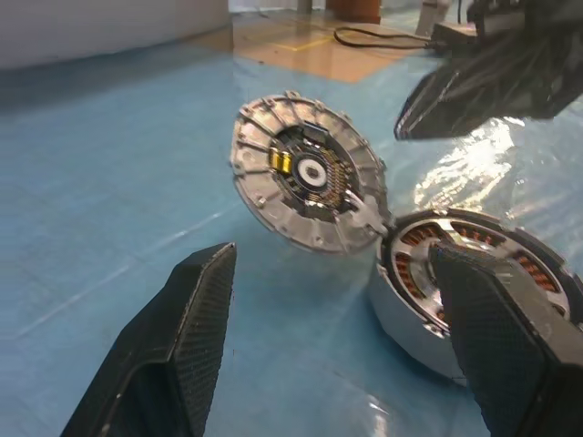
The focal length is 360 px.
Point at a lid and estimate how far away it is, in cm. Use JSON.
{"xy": [311, 177], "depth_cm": 18.1}
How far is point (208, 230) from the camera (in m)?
0.23
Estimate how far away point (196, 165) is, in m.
0.30
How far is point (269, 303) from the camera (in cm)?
19.2
